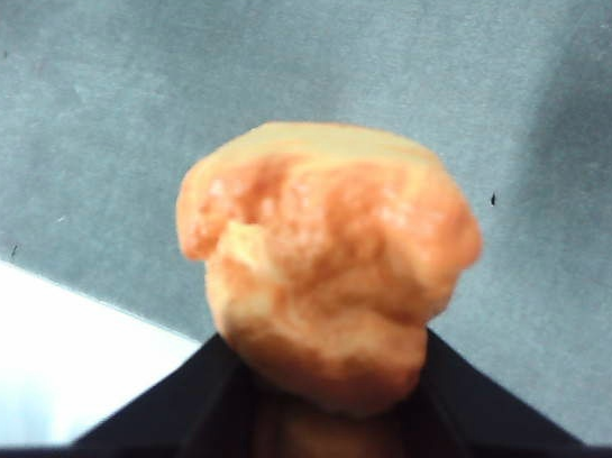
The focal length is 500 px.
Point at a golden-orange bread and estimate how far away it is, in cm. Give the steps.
Location: (336, 232)
Endpoints: (182, 185), (442, 310)
Size in pixels = √((442 - 182)² + (310 - 185)²) = 288 px
Actual size ≈ 4.6 cm
Distance = focal length × actual size / size in pixels = 500 × 4.6 / 288 = 8.0 cm
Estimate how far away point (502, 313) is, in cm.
26.1
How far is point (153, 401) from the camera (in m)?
0.077
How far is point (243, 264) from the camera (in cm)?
7.6
